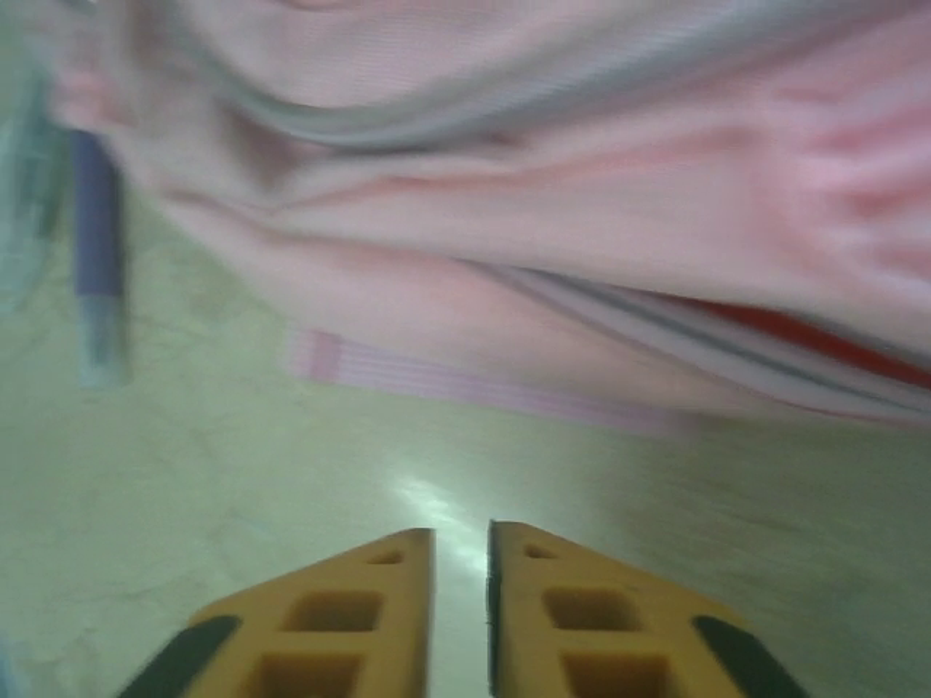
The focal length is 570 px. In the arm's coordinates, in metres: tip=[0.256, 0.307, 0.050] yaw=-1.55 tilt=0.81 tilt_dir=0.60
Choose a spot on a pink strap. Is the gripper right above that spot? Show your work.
Pink strap: at (480, 387)
Spot straight below the gripper: (553, 537)
Gap right in the image ≈ -0.016 m
Gap up in the image ≈ 0.034 m
Image right, in the arm's axes = (cos(yaw), sin(yaw)) = (cos(-1.55), sin(-1.55)) = (0.021, -1.000)
Image up, in the arm's axes = (-sin(yaw), cos(yaw)) = (1.000, 0.021)
Move = gap right × image right + gap up × image up = -0.016 × (0.021, -1.000) + 0.034 × (1.000, 0.021) = (0.034, 0.017) m
New position = tip + move = (0.256, 0.307) + (0.034, 0.017) = (0.290, 0.324) m
Length of the move = √(0.034² + 0.017²) = 0.038 m
Lined up (within 0.02 m)? 0.038 ≥ 0.02, so no
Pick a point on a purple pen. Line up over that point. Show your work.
Purple pen: at (95, 233)
Spot straight below the gripper: (553, 537)
Gap right in the image ≈ -0.183 m
Gap up in the image ≈ 0.106 m
Image right, in the arm's axes = (cos(yaw), sin(yaw)) = (cos(-1.55), sin(-1.55)) = (0.021, -1.000)
Image up, in the arm's axes = (-sin(yaw), cos(yaw)) = (1.000, 0.021)
Move = gap right × image right + gap up × image up = -0.183 × (0.021, -1.000) + 0.106 × (1.000, 0.021) = (0.102, 0.185) m
New position = tip + move = (0.256, 0.307) + (0.102, 0.185) = (0.358, 0.492) m
Length of the move = √(0.102² + 0.185²) = 0.211 m
Already lined up (within 0.02 m)? 0.211 ≥ 0.02, so no
